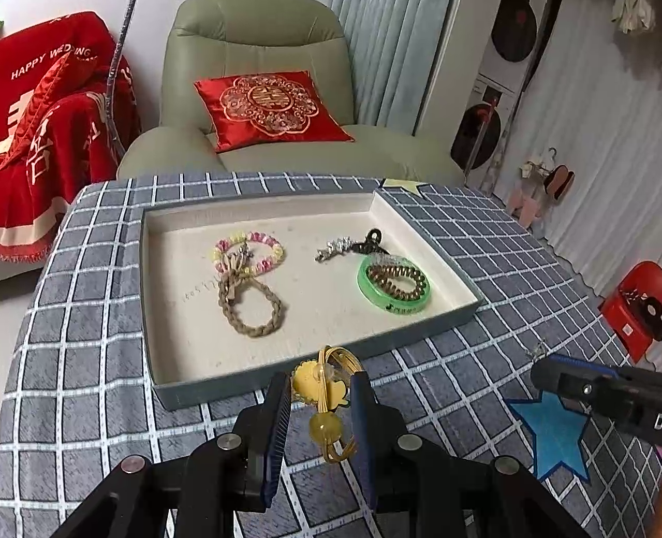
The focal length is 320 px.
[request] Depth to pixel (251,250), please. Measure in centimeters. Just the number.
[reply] 31
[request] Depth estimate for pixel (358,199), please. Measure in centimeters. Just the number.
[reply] 41
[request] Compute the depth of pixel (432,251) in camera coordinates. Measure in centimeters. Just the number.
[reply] 34
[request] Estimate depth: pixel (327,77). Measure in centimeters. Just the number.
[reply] 115
